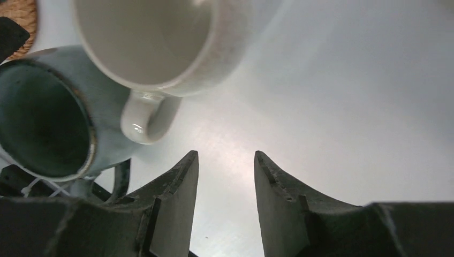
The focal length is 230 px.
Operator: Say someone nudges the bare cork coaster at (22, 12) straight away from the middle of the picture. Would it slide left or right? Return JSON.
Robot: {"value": "left"}
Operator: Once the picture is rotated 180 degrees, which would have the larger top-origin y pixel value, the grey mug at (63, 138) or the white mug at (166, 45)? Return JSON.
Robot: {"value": "the white mug"}
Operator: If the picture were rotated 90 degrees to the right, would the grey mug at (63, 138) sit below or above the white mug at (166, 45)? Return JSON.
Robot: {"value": "above"}
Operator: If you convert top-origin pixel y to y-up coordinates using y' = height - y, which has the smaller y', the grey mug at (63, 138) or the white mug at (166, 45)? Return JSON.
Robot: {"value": "the grey mug"}
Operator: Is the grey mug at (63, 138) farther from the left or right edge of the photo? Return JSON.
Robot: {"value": "right"}
